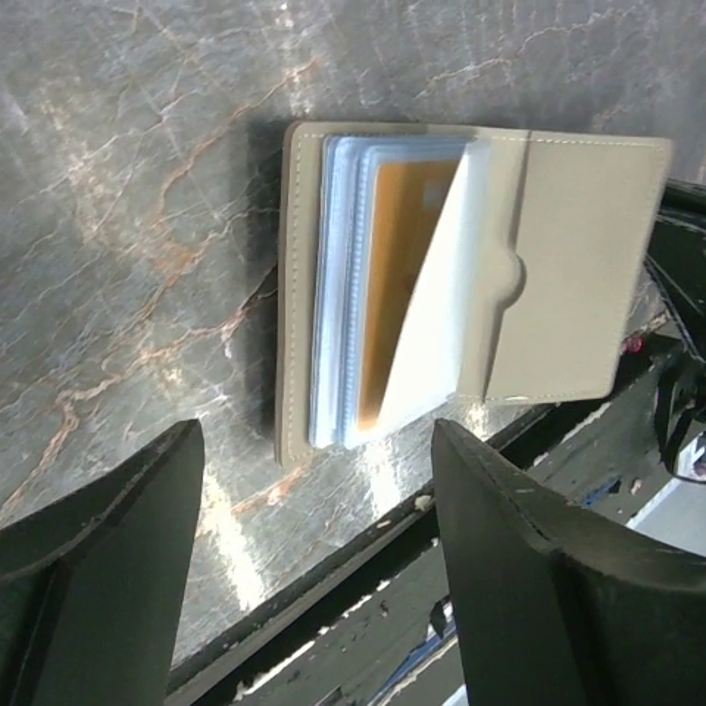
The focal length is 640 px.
1. How far in front of the end effector tip, along its axis, is the card holder near [550, 224]? [inches] Digits only.
3.8
2. is the card holder near [550, 224] left of the jaws
Yes or no?
no
